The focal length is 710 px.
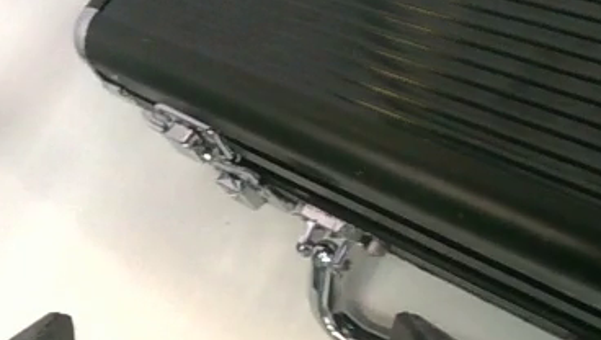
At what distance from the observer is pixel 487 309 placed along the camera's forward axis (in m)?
0.233

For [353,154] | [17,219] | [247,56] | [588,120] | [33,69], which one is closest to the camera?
[588,120]

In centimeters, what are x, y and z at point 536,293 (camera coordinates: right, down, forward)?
(6.0, 3.2, 18.4)

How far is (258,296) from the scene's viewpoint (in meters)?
0.269

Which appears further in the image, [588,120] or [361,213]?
[361,213]

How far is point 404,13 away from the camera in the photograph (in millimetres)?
209

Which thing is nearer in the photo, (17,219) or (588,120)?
(588,120)

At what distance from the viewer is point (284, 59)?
8.61 inches

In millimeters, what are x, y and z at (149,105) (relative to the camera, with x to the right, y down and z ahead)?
(-52, -22, 242)

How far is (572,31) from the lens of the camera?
186 mm

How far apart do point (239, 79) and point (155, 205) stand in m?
0.108

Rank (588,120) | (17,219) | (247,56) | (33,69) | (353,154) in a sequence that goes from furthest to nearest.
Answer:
(33,69) → (17,219) → (247,56) → (353,154) → (588,120)

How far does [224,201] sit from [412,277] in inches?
3.42

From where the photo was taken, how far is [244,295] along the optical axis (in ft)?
0.890

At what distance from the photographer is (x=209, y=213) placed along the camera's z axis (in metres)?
0.293

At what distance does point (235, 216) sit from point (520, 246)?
5.45 inches

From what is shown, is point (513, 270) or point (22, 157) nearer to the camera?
point (513, 270)

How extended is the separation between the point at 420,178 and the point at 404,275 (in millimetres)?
71

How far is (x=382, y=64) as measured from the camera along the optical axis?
205 millimetres

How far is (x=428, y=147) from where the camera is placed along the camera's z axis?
0.190 m

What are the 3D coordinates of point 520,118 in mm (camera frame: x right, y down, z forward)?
(54, -12, 183)

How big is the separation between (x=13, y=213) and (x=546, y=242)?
0.262 m

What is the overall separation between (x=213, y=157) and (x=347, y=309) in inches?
2.83
